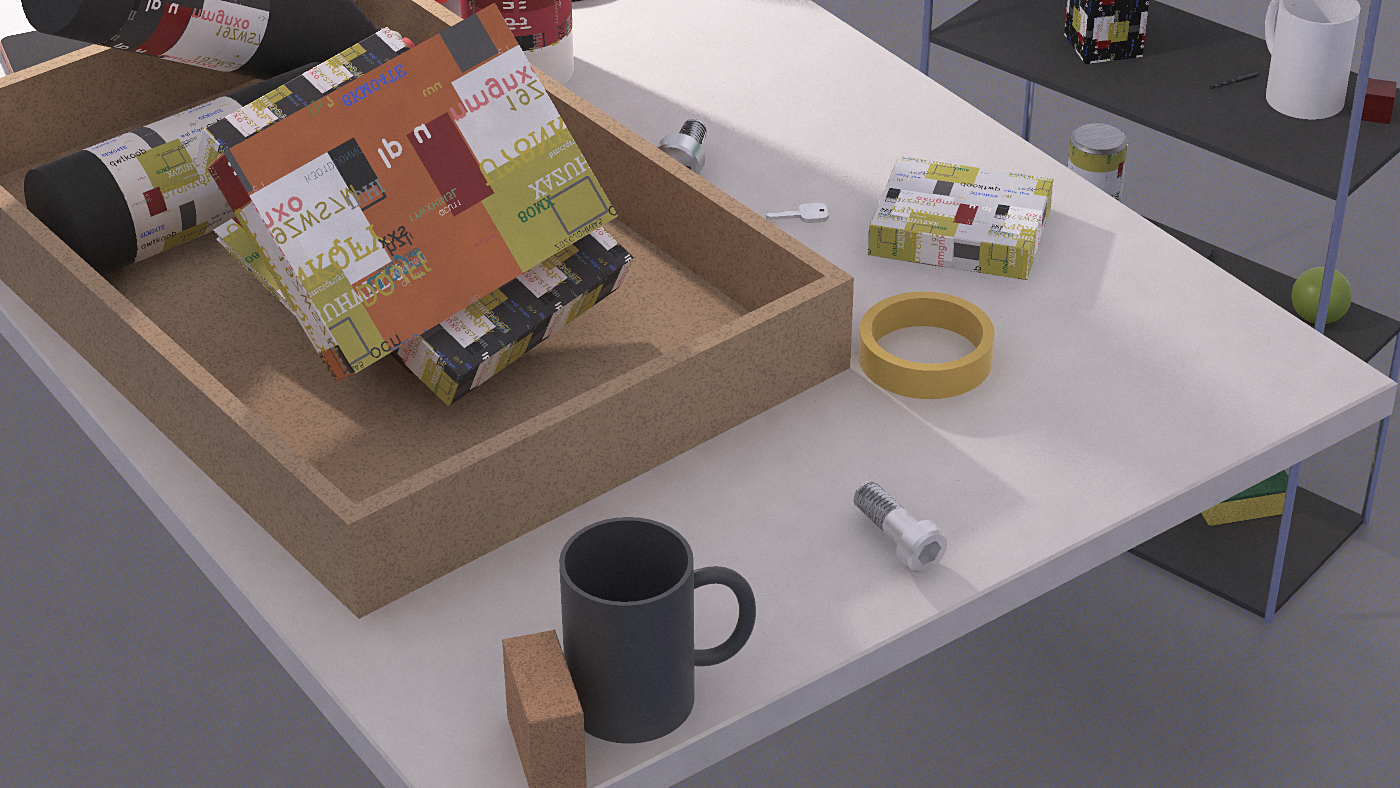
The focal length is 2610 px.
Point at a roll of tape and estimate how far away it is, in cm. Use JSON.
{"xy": [925, 374], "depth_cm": 174.1}
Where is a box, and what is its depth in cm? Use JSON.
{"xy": [544, 711], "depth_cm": 142.9}
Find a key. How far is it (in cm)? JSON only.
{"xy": [804, 213], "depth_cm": 192.7}
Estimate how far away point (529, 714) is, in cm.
142.8
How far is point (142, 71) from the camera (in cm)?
201.1
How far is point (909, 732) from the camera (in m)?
2.83
